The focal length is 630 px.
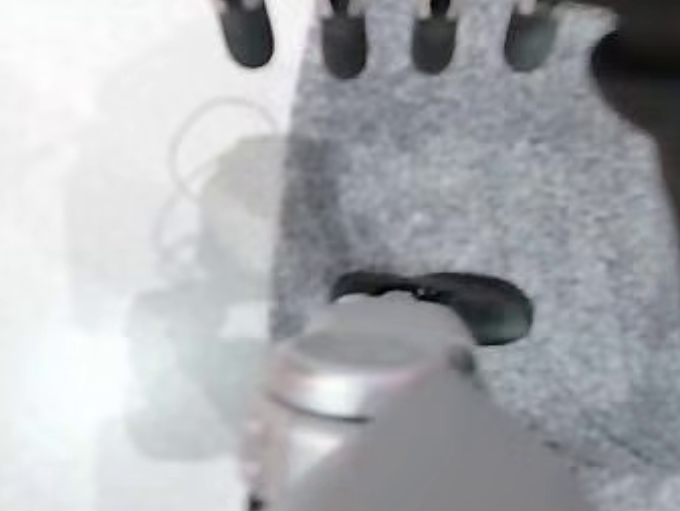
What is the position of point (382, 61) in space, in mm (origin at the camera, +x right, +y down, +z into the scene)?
(42, -193, 614)

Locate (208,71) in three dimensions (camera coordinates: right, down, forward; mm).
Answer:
(-129, -182, 628)

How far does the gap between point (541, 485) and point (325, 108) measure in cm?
49.4

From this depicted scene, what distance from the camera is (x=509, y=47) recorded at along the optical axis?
15.2 centimetres

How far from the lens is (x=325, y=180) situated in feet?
2.058

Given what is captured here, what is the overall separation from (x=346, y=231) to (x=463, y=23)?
23.7cm

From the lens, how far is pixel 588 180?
0.611m

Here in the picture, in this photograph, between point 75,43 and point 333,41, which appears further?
point 75,43

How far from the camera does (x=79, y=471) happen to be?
662mm

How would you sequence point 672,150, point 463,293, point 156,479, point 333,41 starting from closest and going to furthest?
point 672,150 → point 333,41 → point 463,293 → point 156,479

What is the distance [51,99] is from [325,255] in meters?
0.309

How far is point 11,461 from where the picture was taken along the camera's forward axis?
665mm

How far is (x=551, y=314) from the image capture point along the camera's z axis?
2.040ft

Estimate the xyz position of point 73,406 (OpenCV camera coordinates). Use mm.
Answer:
(-259, 147, 658)

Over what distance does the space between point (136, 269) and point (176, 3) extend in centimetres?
26.6

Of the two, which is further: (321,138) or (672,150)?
(321,138)

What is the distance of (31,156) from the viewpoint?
644mm

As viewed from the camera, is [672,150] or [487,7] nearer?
[672,150]

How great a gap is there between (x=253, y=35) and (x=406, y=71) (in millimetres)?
467

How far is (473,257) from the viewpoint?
62.4 cm

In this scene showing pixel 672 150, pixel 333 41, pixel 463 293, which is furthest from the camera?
pixel 463 293

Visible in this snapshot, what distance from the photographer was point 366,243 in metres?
0.629

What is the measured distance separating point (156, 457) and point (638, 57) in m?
0.677
